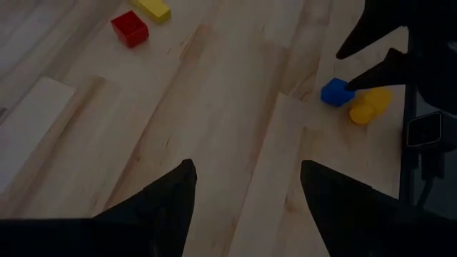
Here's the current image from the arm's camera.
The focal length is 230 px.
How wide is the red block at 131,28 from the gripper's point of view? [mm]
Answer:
36 mm.
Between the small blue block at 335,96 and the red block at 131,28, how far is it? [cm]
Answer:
28.2 cm.
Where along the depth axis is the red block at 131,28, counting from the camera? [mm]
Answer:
287 mm.
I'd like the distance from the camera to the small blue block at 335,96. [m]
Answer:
0.314 m.
